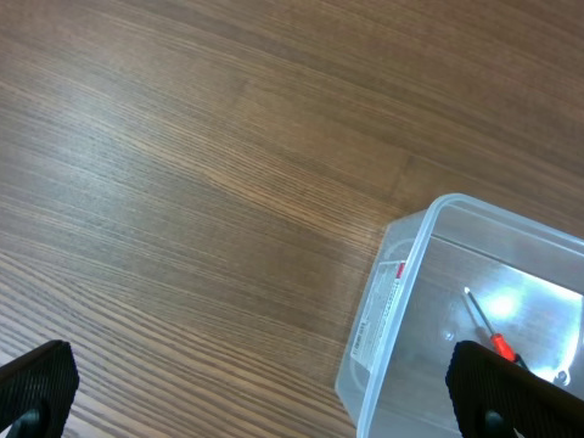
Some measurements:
The container near (563, 292) sits on which side of the fingers, left or right?
right

The container near (563, 292) — how far ahead of the fingertips along the approach axis? Roughly is fine.
23 centimeters

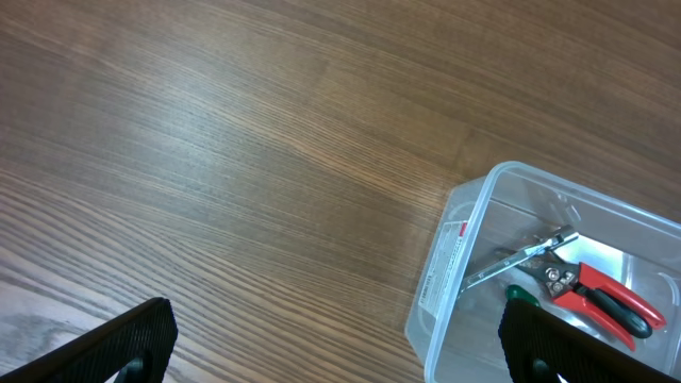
The container near (509, 206) sits on which side of the fingers, left or right?
right

The container near (509, 206) — how far ahead of the fingertips along the approach axis? Roughly is fine.
25 centimeters

